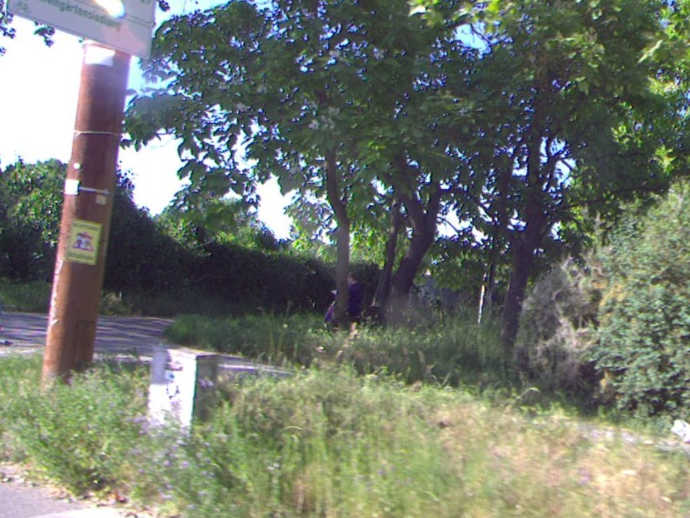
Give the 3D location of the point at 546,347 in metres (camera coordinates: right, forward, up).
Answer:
(2.51, 10.13, -1.05)

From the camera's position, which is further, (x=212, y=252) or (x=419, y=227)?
(x=212, y=252)

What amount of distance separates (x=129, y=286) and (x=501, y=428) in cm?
1688

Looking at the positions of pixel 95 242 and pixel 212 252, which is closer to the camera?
pixel 95 242

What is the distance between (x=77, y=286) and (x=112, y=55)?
1.67 m

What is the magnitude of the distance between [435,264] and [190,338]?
10296 millimetres

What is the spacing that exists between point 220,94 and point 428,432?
795 centimetres

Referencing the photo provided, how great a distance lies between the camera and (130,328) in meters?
17.4

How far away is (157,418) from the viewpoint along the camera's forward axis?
529 centimetres

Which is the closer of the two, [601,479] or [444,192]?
[601,479]

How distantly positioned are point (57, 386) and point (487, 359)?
26.9 feet

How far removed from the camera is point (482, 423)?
19.3 feet

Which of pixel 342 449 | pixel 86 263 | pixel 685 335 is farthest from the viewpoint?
pixel 685 335

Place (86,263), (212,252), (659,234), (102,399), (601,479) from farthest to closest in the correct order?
1. (212,252)
2. (659,234)
3. (86,263)
4. (102,399)
5. (601,479)

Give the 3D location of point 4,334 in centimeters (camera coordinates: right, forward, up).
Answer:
(-513, 1410, -117)

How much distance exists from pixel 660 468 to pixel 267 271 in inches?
773

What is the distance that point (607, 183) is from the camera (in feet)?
52.5

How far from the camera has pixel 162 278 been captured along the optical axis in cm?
2164

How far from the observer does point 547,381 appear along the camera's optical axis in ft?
32.7

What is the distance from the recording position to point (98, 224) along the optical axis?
6.71 m

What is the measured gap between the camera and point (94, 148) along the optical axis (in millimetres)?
6694

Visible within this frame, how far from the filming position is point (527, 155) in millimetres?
13067

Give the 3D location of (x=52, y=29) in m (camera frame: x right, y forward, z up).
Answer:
(-1.97, 6.45, 1.51)
